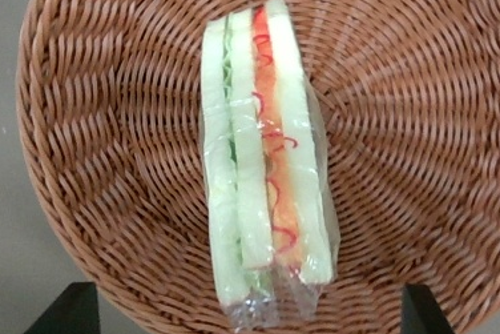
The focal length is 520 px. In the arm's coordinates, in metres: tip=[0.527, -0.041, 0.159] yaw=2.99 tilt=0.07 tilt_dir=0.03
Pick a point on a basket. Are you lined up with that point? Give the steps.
Basket: at (462, 67)
Spot straight below the gripper: (266, 243)
Error right in the image: about 0.100 m
Error up in the image: about 0.062 m
Image right, in the arm's axes = (cos(yaw), sin(yaw)) = (cos(2.99), sin(2.99)) = (-0.989, 0.151)
Image up, in the arm's axes = (-sin(yaw), cos(yaw)) = (-0.151, -0.989)
Move = error right * image right + error up * image up = 0.100 * (-0.989, 0.151) + 0.062 * (-0.151, -0.989) = (-0.108, -0.046) m
Target = tip + move = (0.527, -0.041) + (-0.108, -0.046) = (0.419, -0.087) m
Distance to move = sqrt((-0.108)^2 + (-0.046)^2) = 0.117 m
Lined up (within 0.02 m)? 0.117 >= 0.02, so no
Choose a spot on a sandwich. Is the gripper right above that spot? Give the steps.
Sandwich: at (265, 152)
Spot straight below the gripper: (266, 243)
Error right in the image: about -0.003 m
Error up in the image: about 0.031 m
Image right, in the arm's axes = (cos(yaw), sin(yaw)) = (cos(2.99), sin(2.99)) = (-0.989, 0.151)
Image up, in the arm's axes = (-sin(yaw), cos(yaw)) = (-0.151, -0.989)
Move = error right * image right + error up * image up = -0.003 * (-0.989, 0.151) + 0.031 * (-0.151, -0.989) = (-0.002, -0.031) m
Target = tip + move = (0.527, -0.041) + (-0.002, -0.031) = (0.525, -0.072) m
Distance to move = sqrt((-0.002)^2 + (-0.031)^2) = 0.031 m
Lined up (within 0.02 m)? 0.031 >= 0.02, so no
